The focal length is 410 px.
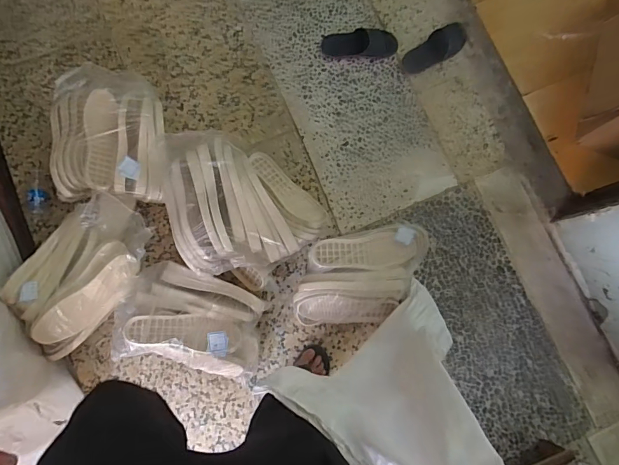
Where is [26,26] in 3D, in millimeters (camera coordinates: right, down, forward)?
(-897, -653, 1285)

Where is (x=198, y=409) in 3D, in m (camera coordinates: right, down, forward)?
(-0.311, 0.495, 1.160)

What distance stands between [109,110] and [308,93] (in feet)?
1.94

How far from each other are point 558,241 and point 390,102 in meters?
0.67

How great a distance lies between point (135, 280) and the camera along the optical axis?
1120 millimetres

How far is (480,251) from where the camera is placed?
49.97 inches

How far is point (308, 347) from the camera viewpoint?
119.6 centimetres

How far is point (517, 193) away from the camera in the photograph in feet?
4.22

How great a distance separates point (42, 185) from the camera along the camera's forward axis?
1.20m

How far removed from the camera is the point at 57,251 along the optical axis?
1071 millimetres

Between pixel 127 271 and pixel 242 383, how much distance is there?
44.3 centimetres

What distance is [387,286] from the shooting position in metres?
1.13

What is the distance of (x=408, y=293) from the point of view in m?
1.19

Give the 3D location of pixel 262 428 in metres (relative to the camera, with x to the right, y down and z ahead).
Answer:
(-0.103, 0.426, 0.908)

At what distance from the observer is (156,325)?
42.62 inches

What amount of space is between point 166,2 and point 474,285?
4.339ft

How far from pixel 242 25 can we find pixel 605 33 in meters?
1.07

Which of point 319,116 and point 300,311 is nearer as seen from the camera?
point 300,311

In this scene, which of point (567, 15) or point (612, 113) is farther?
point (567, 15)

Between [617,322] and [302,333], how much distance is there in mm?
906

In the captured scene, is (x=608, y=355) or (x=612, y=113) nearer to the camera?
(x=612, y=113)
